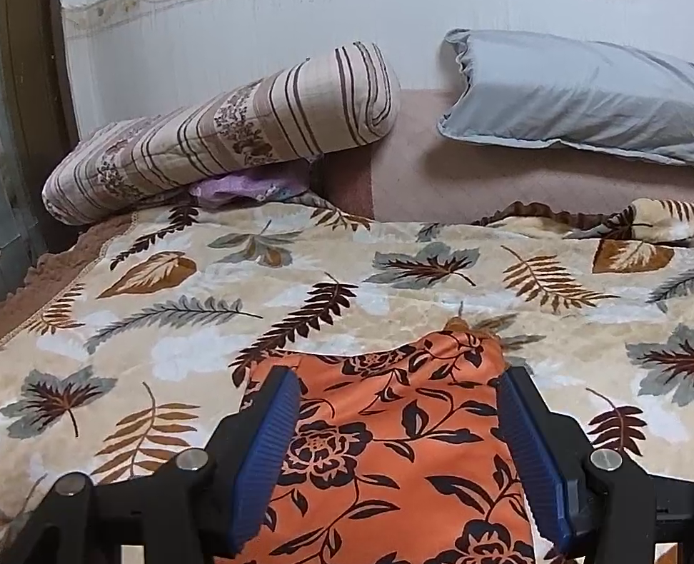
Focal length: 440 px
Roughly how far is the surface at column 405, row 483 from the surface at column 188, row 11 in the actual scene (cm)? 118.7 cm
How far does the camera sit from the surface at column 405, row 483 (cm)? 28.5 cm
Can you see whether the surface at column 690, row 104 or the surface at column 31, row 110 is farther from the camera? the surface at column 31, row 110
